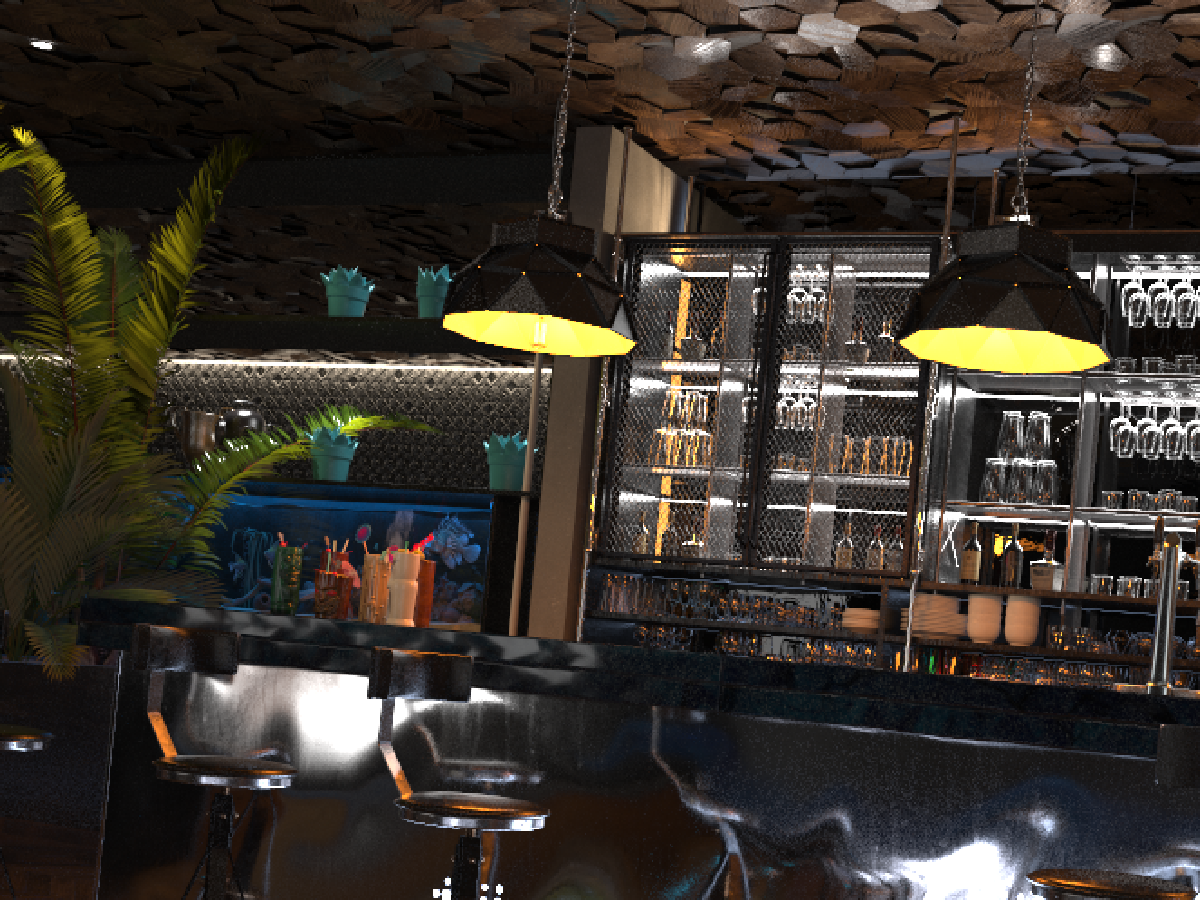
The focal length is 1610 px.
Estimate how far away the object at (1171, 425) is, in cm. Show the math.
Edge pixels: (1172, 399), (1171, 460)
Real span ≈ 25.4 cm
Apparent span = √((1172 - 1171)² + (460 - 399)²) = 61 px
Distance from the camera = focal length × real span / apparent span = 1610 × 25.4 / 61 = 670.4 cm
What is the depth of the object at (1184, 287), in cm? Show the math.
Edge pixels: (1183, 258), (1188, 324)
Real span ≈ 27.7 cm
Apparent span = √((1188 - 1183)² + (324 - 258)²) = 66 px
Distance from the camera = focal length × real span / apparent span = 1610 × 27.7 / 66 = 675.7 cm
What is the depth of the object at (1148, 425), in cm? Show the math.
Edge pixels: (1150, 399), (1146, 459)
Real span ≈ 25.3 cm
Apparent span = √((1150 - 1146)² + (459 - 399)²) = 60 px
Distance from the camera = focal length × real span / apparent span = 1610 × 25.3 / 60 = 678.9 cm
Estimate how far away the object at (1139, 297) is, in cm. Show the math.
Edge pixels: (1135, 273), (1141, 327)
Real span ≈ 23.3 cm
Apparent span = √((1141 - 1135)² + (327 - 273)²) = 54 px
Distance from the camera = focal length × real span / apparent span = 1610 × 23.3 / 54 = 694.7 cm
